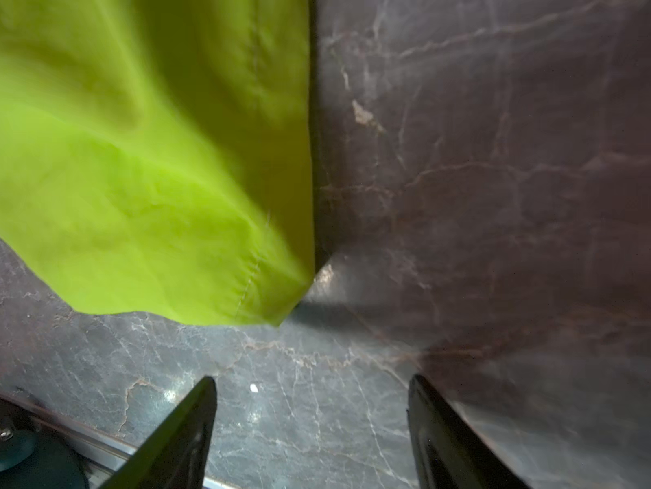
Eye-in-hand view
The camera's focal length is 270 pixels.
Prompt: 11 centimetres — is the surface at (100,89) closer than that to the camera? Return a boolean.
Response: True

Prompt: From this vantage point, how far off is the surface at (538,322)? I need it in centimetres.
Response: 8.6 centimetres.

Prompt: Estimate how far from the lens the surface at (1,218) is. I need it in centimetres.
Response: About 11.7 centimetres from the camera.

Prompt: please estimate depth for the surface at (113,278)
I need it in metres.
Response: That's 0.101 metres.

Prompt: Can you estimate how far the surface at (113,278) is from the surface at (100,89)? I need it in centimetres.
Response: My estimate is 6.3 centimetres.

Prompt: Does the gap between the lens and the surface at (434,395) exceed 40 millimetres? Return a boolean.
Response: True

